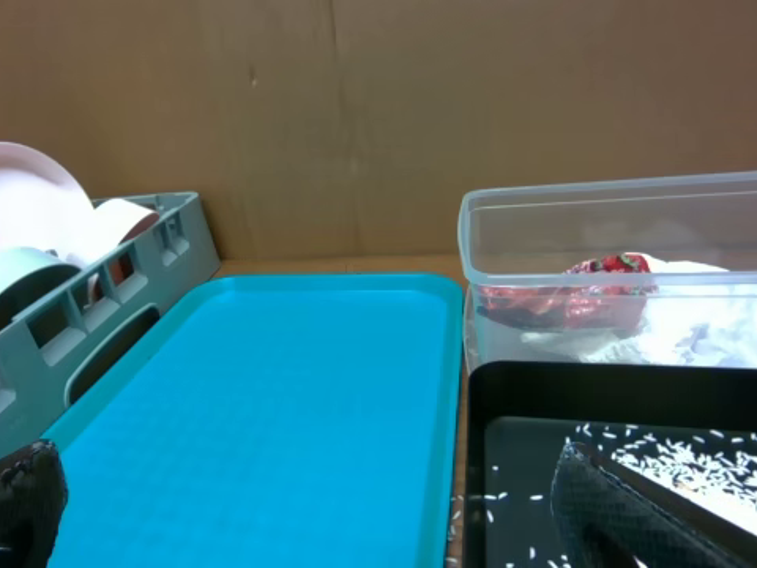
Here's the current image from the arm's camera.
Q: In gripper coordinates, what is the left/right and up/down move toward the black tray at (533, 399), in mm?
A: 153 right / 145 down
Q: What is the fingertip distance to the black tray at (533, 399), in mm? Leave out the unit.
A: 298
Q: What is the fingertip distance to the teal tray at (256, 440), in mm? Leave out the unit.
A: 291
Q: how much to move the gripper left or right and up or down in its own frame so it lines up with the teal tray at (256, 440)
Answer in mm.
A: 38 left / 189 down
